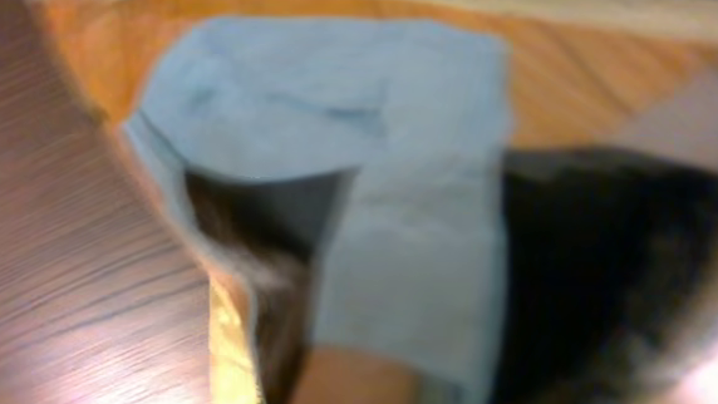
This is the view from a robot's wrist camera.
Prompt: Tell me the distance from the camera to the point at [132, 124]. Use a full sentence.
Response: The distance from the camera to the point at [132, 124] is 14.7 centimetres.

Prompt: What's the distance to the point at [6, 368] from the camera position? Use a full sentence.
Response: In camera coordinates, the point at [6, 368] has a depth of 18.6 centimetres.

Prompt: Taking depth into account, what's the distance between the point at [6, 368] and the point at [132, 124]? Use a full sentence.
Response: The straight-line distance between the point at [6, 368] and the point at [132, 124] is 13.9 centimetres.

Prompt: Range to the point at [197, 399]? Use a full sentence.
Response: From where the picture was taken, the point at [197, 399] is about 20.8 centimetres away.

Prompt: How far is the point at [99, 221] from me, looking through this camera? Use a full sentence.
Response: The estimated depth of the point at [99, 221] from the camera is 16.5 centimetres.

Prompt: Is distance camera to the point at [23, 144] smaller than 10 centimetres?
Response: No

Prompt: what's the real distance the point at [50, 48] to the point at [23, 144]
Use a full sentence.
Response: The real-world distance between the point at [50, 48] and the point at [23, 144] is approximately 4.0 centimetres.

